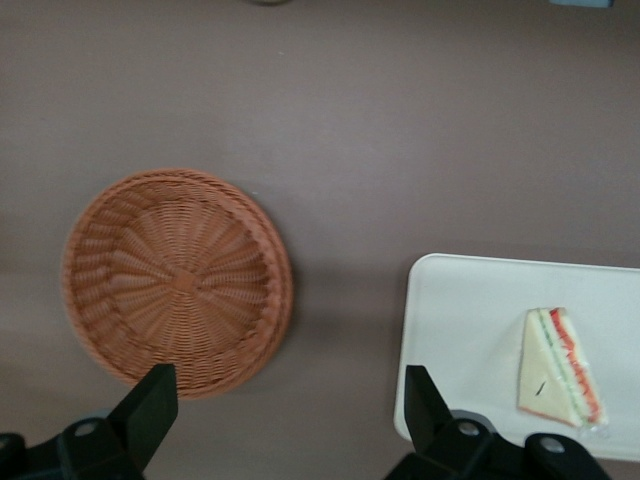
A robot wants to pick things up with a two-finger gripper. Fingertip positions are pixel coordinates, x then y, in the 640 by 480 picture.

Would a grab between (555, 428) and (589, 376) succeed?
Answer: No

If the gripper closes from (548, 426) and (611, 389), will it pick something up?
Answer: Yes

